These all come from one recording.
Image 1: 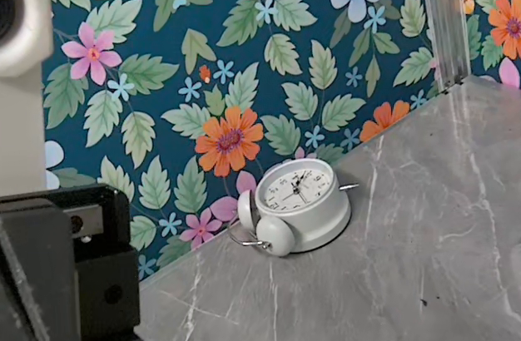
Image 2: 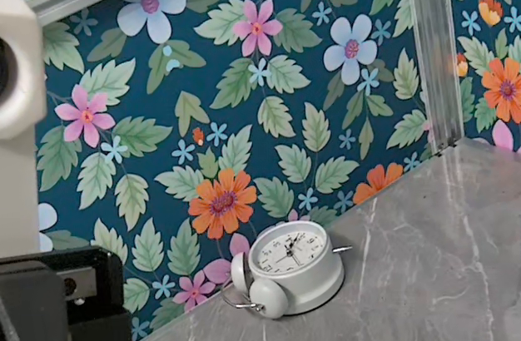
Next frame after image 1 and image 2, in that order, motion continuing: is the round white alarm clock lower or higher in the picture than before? lower
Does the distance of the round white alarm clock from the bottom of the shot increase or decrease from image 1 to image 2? decrease
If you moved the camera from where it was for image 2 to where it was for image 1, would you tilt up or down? down
